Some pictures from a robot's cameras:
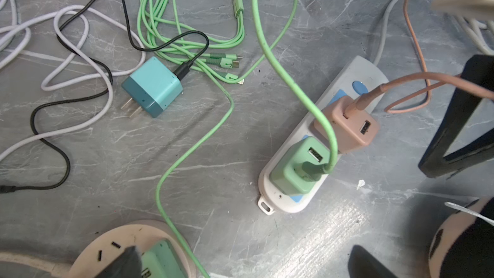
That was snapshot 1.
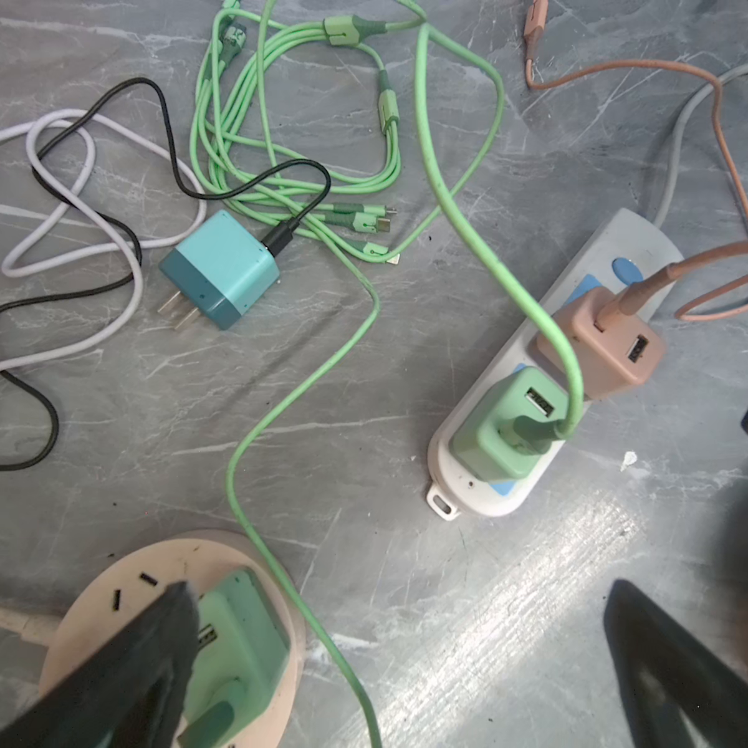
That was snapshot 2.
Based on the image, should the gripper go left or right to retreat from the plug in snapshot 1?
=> Left
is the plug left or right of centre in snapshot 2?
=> Right
